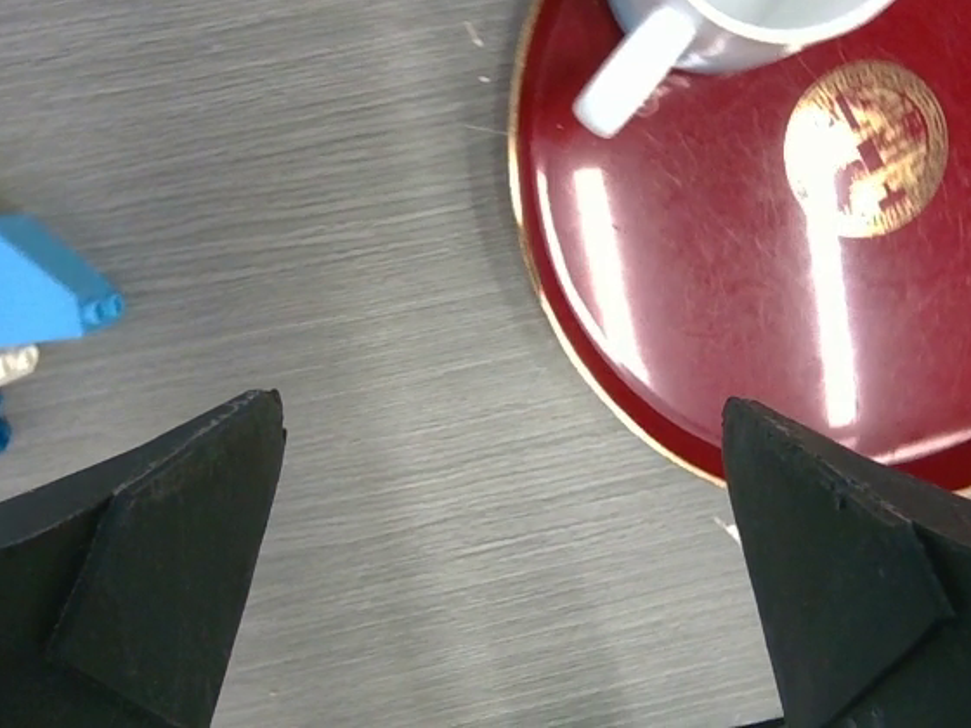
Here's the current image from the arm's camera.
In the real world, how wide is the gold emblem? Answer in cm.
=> ~7.1 cm.
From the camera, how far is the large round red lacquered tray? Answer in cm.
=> ~32.9 cm.
